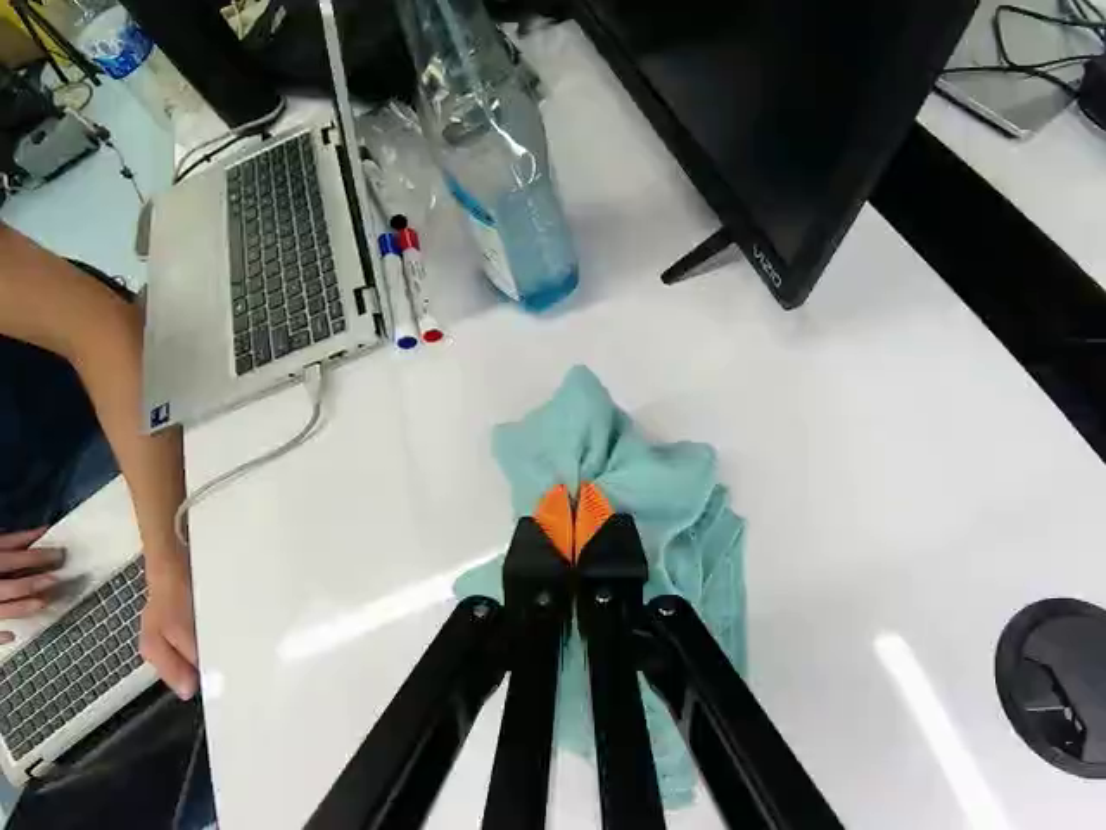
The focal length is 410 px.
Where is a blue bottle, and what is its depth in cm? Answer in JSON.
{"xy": [481, 120], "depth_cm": 21.4}
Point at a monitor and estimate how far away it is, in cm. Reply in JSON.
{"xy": [785, 102], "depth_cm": 19.3}
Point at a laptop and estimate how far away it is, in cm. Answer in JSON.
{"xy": [263, 241], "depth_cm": 39.2}
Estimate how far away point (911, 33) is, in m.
0.129
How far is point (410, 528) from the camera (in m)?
0.289
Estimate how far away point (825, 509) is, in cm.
25.4
